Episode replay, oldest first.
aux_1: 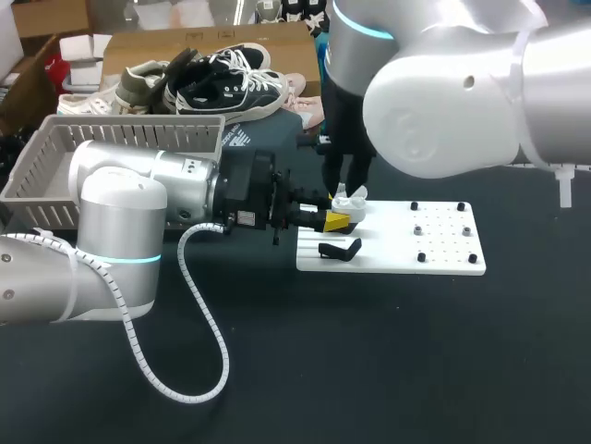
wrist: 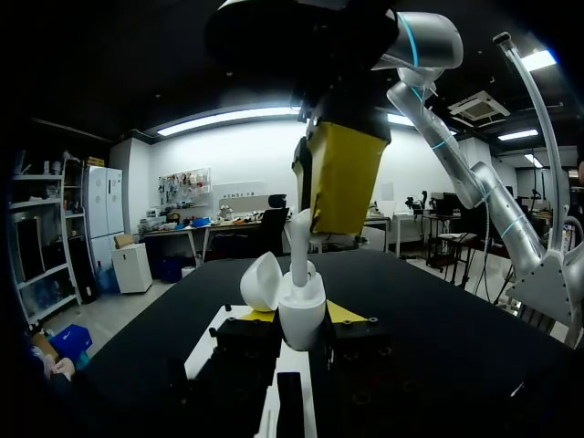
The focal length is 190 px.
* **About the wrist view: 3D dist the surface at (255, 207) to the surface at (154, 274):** 1.99 m
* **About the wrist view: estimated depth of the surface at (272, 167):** 3.00 m
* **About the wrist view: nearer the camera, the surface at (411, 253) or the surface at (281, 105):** the surface at (281, 105)
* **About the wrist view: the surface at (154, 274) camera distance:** 2.24 m
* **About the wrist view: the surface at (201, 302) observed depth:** 0.35 m
